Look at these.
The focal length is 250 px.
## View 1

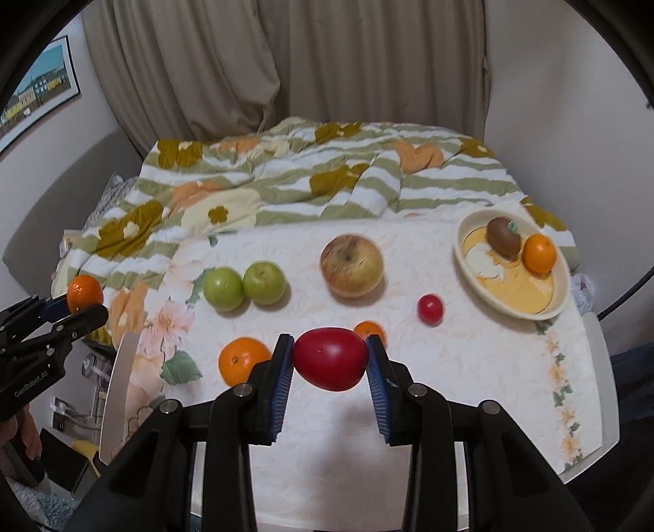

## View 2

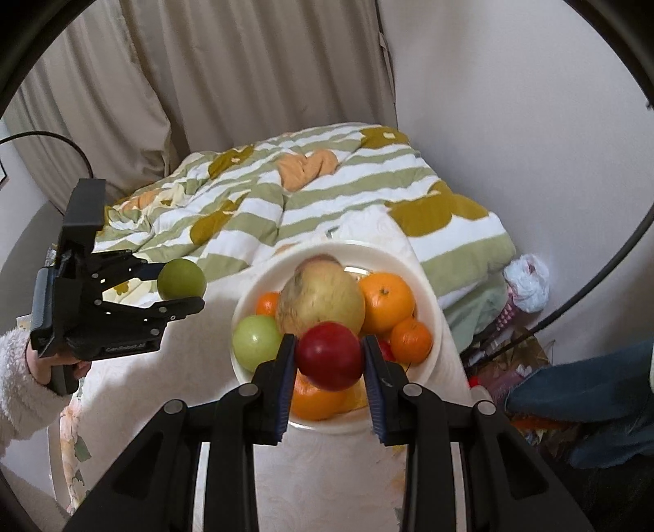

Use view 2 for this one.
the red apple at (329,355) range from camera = 10.2 cm
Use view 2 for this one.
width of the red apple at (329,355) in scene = 3.2 cm
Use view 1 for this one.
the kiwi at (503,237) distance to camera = 28.5 cm
